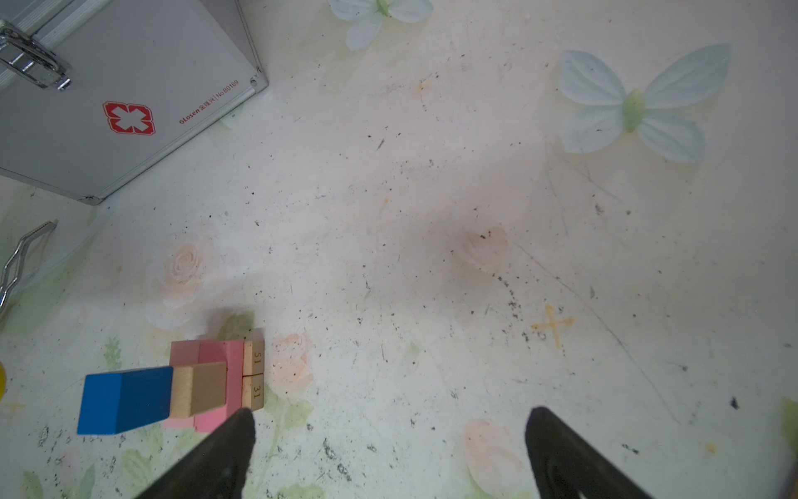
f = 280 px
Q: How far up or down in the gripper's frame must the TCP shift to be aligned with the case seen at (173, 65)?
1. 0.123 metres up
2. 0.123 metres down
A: 1
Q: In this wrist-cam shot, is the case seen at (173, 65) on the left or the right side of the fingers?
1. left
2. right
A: 1
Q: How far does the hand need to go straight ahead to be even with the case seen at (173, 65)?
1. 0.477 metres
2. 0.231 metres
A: 2
